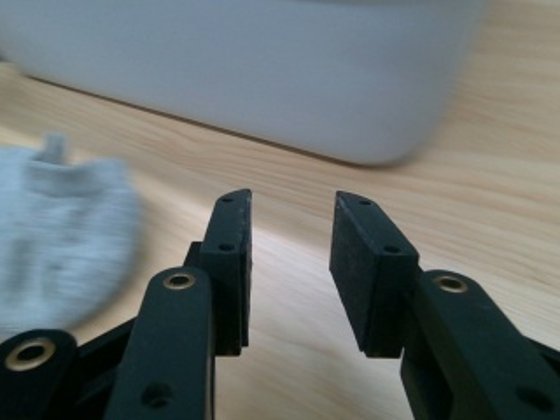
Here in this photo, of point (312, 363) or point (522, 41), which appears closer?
point (312, 363)

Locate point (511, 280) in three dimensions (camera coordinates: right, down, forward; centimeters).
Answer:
(8.1, 2.5, 13.6)

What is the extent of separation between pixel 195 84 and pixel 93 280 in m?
0.099

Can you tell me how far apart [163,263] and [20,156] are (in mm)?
100

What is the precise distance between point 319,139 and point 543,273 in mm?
97

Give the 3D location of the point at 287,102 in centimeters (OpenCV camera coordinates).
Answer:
(0.3, -4.5, 16.0)

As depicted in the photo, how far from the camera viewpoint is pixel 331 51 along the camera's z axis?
13.2 centimetres

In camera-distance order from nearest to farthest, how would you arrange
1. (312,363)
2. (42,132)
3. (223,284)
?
(223,284), (312,363), (42,132)

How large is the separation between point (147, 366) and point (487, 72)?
227 millimetres

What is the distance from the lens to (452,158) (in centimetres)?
17.3

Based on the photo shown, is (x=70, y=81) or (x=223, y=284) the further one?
(x=70, y=81)

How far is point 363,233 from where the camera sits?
0.262ft

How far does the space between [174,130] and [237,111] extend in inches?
1.78

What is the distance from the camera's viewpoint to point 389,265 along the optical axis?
0.072m

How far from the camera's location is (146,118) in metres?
0.214

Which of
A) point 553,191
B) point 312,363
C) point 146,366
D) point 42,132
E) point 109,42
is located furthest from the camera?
point 42,132

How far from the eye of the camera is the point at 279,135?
0.179 m

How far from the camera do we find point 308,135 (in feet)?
0.555

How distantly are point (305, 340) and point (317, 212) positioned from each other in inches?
2.14

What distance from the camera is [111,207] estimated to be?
156 millimetres

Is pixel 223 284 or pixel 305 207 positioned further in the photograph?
pixel 305 207

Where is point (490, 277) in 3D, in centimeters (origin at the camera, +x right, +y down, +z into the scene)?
(7.4, 2.4, 13.7)

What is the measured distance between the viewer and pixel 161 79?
0.614 ft
